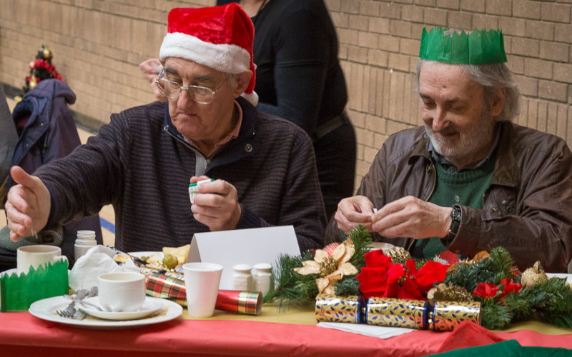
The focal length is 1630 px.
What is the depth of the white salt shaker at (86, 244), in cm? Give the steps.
Endpoints: (79, 230), (78, 258)
Real size ≈ 7.9 cm
Apparent size = √((79 - 78)² + (258 - 230)²) = 28 px
Depth = focal length × real size / apparent size = 1630 × 7.9 / 28 = 459.9 cm
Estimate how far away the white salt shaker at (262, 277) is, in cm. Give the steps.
Endpoints: (261, 262), (264, 295)
Real size ≈ 8.8 cm
Apparent size = √((264 - 261)² + (295 - 262)²) = 33 px
Depth = focal length × real size / apparent size = 1630 × 8.8 / 33 = 434.7 cm
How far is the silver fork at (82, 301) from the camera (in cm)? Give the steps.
Endpoints: (63, 296), (97, 291)
Real size ≈ 8.4 cm
Apparent size = √((97 - 63)² + (296 - 291)²) = 34 px
Depth = focal length × real size / apparent size = 1630 × 8.4 / 34 = 402.7 cm
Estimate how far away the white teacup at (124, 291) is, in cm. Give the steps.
Endpoints: (97, 292), (146, 292)
Real size ≈ 11.2 cm
Apparent size = 146 - 97 = 49 px
Depth = focal length × real size / apparent size = 1630 × 11.2 / 49 = 372.6 cm
